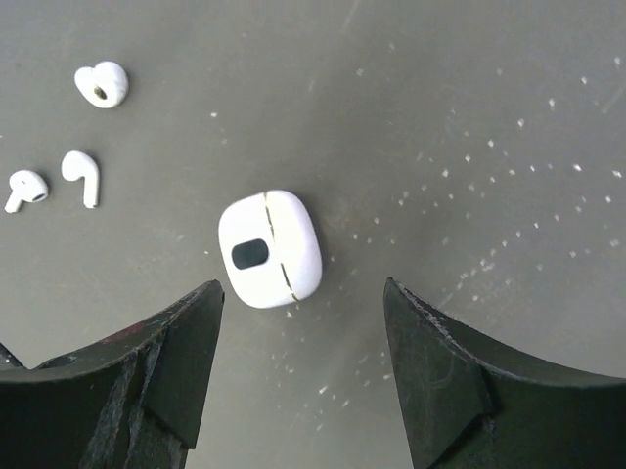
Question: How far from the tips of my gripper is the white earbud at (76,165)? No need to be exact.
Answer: Approximately 16 cm

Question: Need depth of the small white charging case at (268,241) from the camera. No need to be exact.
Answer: Approximately 17 cm

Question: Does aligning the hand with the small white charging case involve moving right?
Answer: No

